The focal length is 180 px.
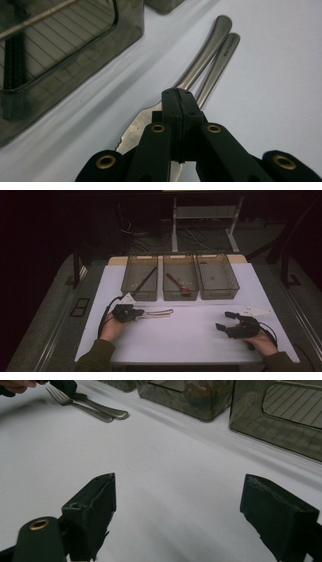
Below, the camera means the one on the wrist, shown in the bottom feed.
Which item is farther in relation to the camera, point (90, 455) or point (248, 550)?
point (90, 455)

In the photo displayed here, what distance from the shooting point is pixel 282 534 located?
69mm

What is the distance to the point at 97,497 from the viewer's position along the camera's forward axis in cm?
7.1

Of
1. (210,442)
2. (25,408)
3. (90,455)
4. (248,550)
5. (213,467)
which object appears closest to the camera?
(248,550)

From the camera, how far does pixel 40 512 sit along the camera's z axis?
0.173m

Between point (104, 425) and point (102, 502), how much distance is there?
0.691ft

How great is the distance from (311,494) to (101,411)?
28.3 cm

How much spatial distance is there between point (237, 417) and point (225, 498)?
0.318ft

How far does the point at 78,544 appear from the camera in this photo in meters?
0.065

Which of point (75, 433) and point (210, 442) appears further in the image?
point (75, 433)

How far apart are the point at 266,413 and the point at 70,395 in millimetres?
319

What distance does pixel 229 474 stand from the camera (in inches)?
6.30

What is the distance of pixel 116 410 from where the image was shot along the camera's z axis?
0.902 feet

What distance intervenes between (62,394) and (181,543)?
0.389 m

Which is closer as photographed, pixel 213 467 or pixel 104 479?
pixel 104 479

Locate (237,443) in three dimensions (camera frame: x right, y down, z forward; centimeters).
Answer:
(8.1, -3.0, 18.7)

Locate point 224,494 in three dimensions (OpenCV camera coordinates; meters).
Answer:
(0.052, 0.020, 0.147)

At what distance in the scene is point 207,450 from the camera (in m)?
0.187

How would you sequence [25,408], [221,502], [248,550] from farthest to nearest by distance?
1. [25,408]
2. [221,502]
3. [248,550]

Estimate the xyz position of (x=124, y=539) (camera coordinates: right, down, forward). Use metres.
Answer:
(-0.028, 0.053, 0.137)

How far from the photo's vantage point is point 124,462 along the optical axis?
0.198 metres

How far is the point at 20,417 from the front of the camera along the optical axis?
335 mm

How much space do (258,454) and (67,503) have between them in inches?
6.65
